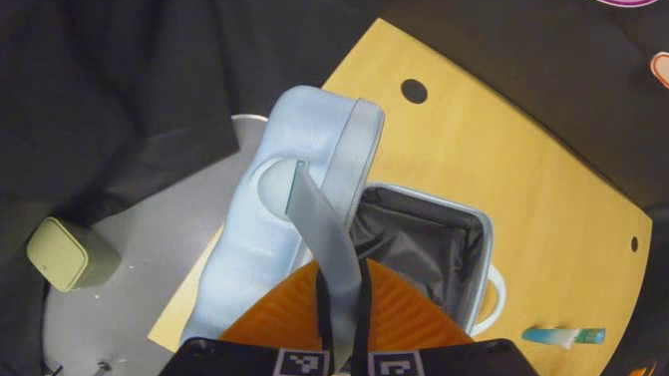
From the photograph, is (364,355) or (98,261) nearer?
(364,355)

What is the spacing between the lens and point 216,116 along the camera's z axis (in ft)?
3.07

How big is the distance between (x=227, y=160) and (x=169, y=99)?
375mm

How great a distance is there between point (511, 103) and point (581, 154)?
9.63 inches

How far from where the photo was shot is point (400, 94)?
1.713 ft

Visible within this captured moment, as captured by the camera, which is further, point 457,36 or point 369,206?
point 457,36

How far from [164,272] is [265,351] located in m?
1.04

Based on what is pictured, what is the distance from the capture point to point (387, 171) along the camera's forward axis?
1.588ft

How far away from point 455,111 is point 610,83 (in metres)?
0.32

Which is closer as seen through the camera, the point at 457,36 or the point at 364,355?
the point at 364,355

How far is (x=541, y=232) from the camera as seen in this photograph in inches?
21.03

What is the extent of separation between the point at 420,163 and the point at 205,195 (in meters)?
0.77

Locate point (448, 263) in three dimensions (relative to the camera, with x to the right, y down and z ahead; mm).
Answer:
(167, 135, 450)

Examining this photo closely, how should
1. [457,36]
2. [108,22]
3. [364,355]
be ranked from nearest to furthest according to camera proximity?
[364,355] < [108,22] < [457,36]

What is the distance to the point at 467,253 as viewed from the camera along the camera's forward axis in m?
0.45

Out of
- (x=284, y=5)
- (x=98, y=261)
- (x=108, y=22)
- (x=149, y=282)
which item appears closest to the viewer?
(x=108, y=22)

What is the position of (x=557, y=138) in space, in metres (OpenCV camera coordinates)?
(0.516, -0.108, 0.600)

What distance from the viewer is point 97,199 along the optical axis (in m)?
0.80

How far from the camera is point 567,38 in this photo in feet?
1.16

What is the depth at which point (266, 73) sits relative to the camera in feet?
2.76

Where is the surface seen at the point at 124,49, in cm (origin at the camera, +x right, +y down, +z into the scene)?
(-40.4, -27.0, 44.9)

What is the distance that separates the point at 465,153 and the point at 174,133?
793 mm

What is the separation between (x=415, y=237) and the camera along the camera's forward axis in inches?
17.40
